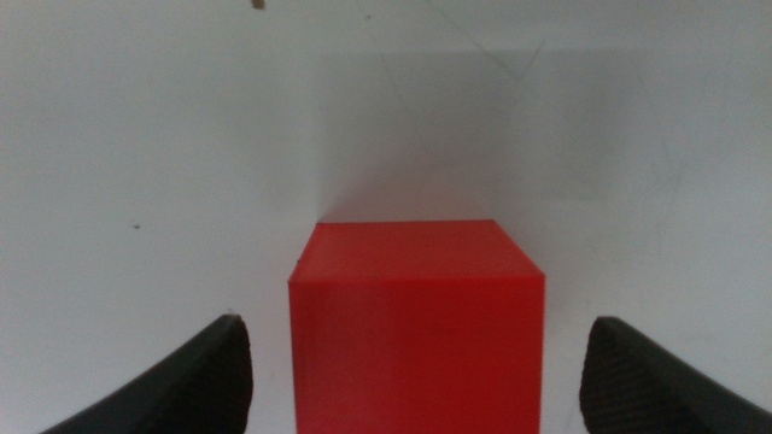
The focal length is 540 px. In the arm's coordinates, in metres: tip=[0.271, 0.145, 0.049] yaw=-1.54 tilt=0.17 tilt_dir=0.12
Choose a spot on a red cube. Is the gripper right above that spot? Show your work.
Red cube: pixel (416, 320)
Where the gripper would land: (416, 361)
Gap right in the image ~ -0.001 m
Gap up in the image ~ 0.012 m
Image right, in the arm's axes = (cos(yaw), sin(yaw)) = (cos(-1.54), sin(-1.54)) = (0.031, -1.000)
Image up, in the arm's axes = (-sin(yaw), cos(yaw)) = (1.000, 0.031)
Move = gap right * image right + gap up * image up = -0.001 * (0.031, -1.000) + 0.012 * (1.000, 0.031) = (0.012, 0.001) m
New position = tip + move = (0.271, 0.145) + (0.012, 0.001) = (0.283, 0.146) m
Length of the move = sqrt(0.012**2 + 0.001**2) = 0.012 m
Lined up (within 0.02 m)? 0.012 < 0.02, so yes
